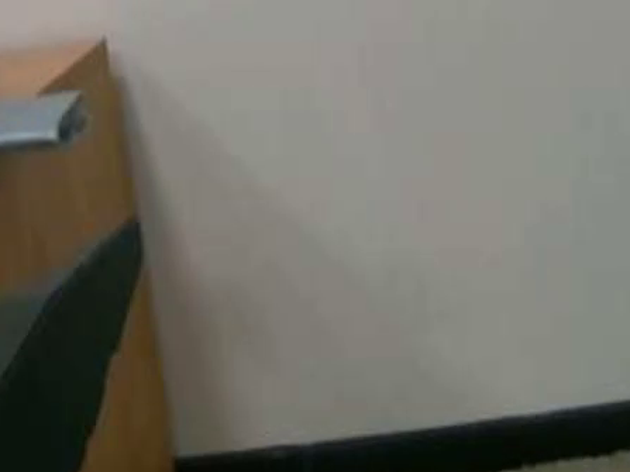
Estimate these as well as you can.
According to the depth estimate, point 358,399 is 0.81 metres from the camera.
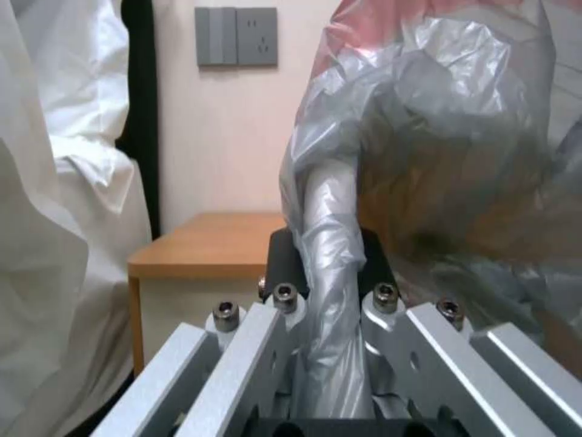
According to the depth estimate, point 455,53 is 0.10 metres from the camera.
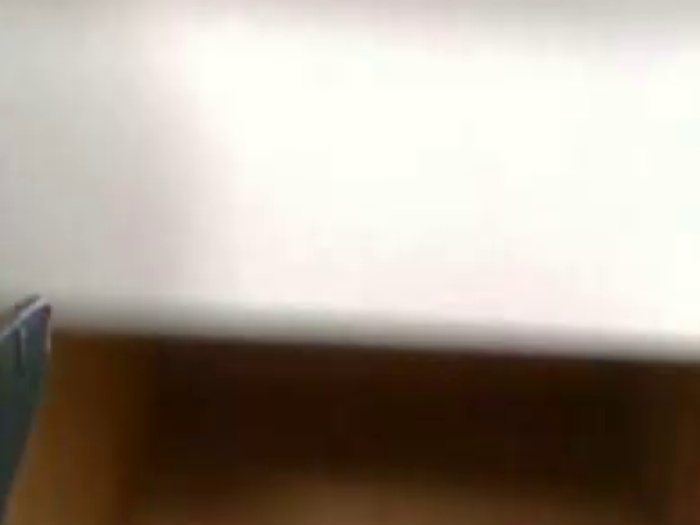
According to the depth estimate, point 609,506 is 0.61 metres from the camera.
